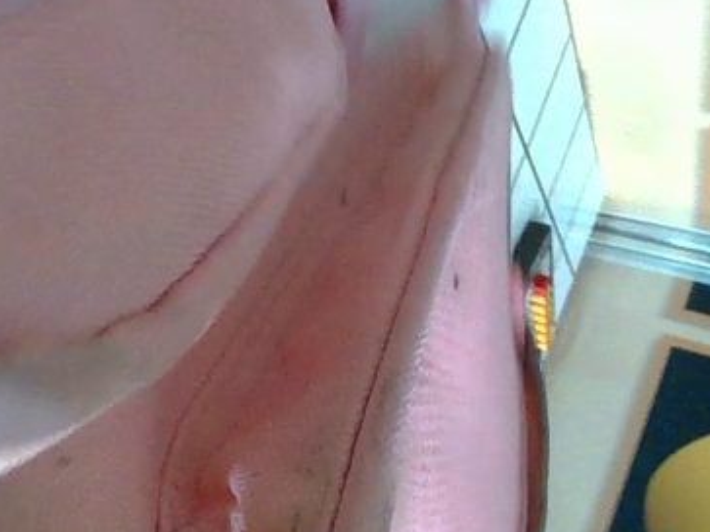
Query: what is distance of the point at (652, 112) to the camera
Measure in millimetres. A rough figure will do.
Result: 683mm
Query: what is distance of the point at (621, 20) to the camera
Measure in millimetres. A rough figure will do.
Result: 584mm
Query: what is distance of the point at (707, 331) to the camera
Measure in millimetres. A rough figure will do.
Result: 855mm
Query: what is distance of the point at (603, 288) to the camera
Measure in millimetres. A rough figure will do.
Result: 903mm
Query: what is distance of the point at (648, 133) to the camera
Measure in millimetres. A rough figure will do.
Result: 716mm
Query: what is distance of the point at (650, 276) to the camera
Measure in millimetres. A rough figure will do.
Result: 894mm
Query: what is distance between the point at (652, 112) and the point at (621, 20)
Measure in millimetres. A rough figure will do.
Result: 125mm
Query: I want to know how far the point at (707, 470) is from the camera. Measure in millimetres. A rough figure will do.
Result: 806mm
